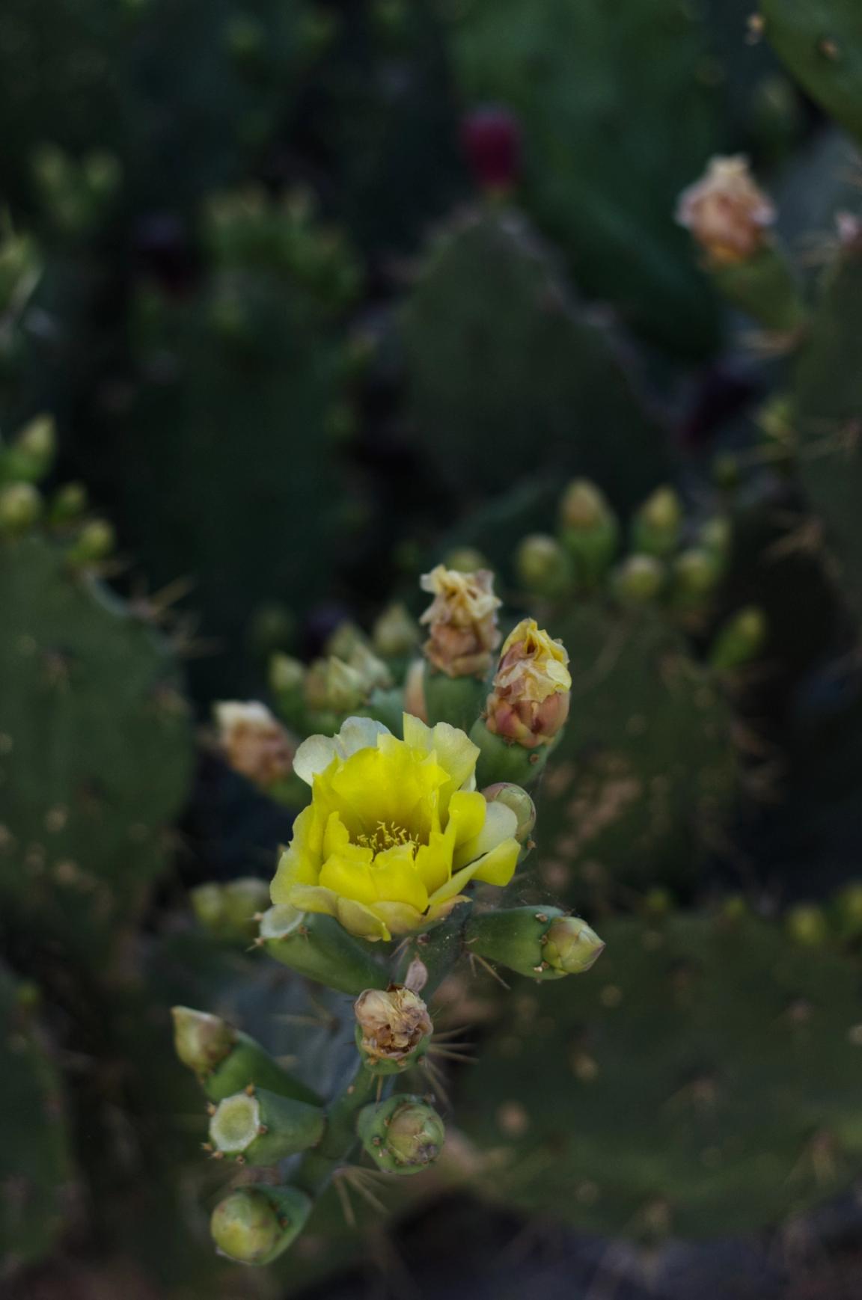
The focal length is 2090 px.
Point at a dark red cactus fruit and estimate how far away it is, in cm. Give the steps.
Pixel: (493, 149)
Edges: (486, 108), (500, 193)
Apparent size = √((500 − 486)² + (193 − 108)²) = 86 px
Actual size ≈ 5.1 cm
Depth = focal length × actual size / apparent size = 2090 × 5.1 / 86 = 123.9 cm
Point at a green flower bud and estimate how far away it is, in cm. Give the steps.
Pixel: (230, 1058)
Edges: (174, 1027), (316, 1104)
Apparent size = √((316 − 174)² + (1104 − 1027)²) = 162 px
Actual size ≈ 5.5 cm
Depth = focal length × actual size / apparent size = 2090 × 5.5 / 162 = 71.0 cm
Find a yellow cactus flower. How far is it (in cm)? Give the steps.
Pixel: (391, 828)
Edges: (272, 882), (475, 789)
Apparent size = √((475 − 272)² + (882 − 789)²) = 223 px
Actual size ≈ 6.3 cm
Depth = focal length × actual size / apparent size = 2090 × 6.3 / 223 = 59.0 cm
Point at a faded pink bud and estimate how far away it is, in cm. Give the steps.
Pixel: (530, 688)
Edges: (524, 748), (535, 620)
Apparent size = √((535 − 524)² + (748 − 620)²) = 128 px
Actual size ≈ 4.0 cm
Depth = focal length × actual size / apparent size = 2090 × 4.0 / 128 = 65.3 cm
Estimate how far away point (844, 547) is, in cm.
97.6
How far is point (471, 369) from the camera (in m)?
1.216
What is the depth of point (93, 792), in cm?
100.4
